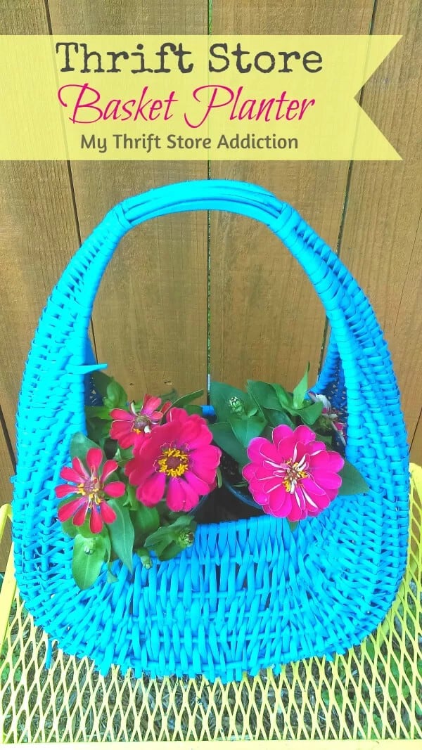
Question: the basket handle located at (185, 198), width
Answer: 21.7 cm

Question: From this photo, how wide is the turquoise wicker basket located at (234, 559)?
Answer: 31.2 cm

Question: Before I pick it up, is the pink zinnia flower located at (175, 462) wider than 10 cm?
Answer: no

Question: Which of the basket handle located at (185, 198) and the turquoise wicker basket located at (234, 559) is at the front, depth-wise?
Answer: the basket handle

